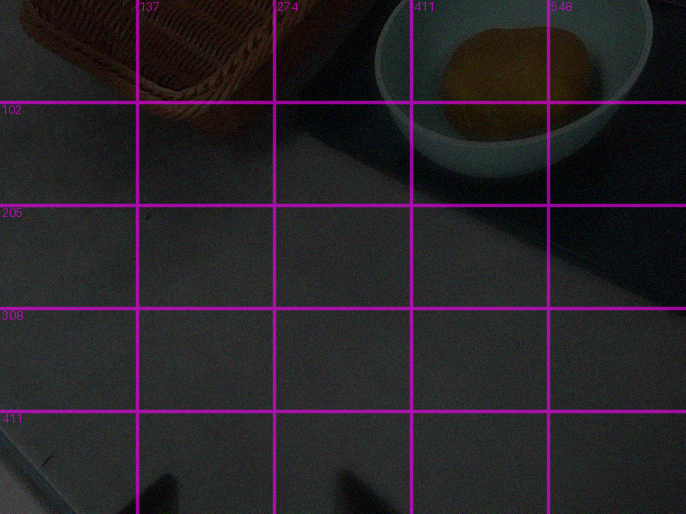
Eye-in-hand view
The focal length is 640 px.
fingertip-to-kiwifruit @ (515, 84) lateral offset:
right 0.122 meters
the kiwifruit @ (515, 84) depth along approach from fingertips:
0.220 meters
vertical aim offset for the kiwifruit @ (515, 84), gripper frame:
up 0.074 meters
